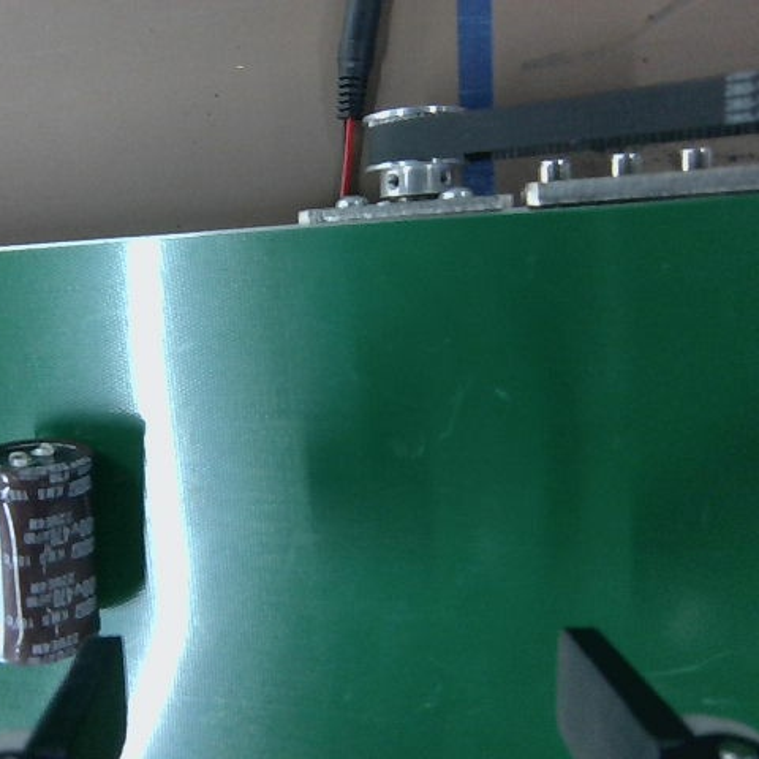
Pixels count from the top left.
For alignment with the capacitor seen at <30, 505>, what lateral step should the arm take? Use a full sentence.
The left/right gap between the gripper fingers and the capacitor seen at <30, 505> measures 3 in to the left.
Along the gripper's pointing direction, how far is the fingertip plane from the capacitor seen at <30, 505>? Use a full sentence.
Depth-wise, along the approach, the capacitor seen at <30, 505> lies in front of the fingers by 1 in.
